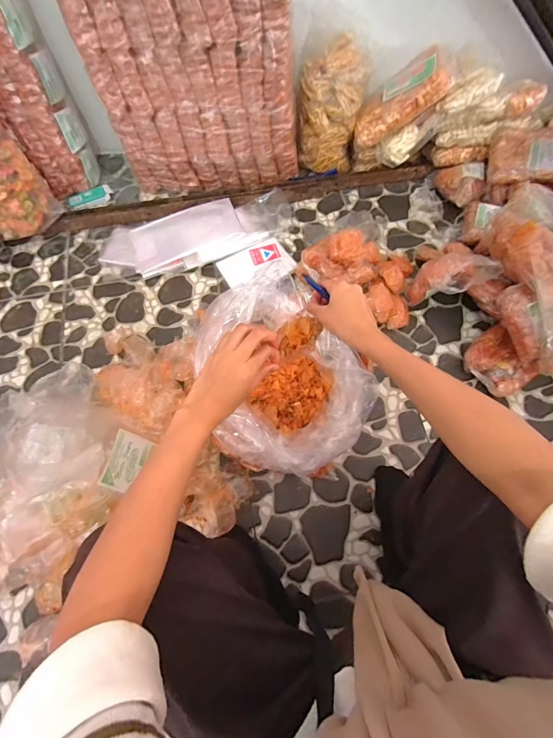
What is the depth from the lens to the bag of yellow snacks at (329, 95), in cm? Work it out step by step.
Opposite edges: (345, 28), (316, 173)
True size parallel to the image plane ≈ 39.0 cm
Apparent size = √((345 - 316)² + (173 - 28)²) = 148 px
Focal length ≈ 350 px
Distance from the camera = focal length · true size / apparent size = 350 · 39.0 / 148 = 92.2 cm
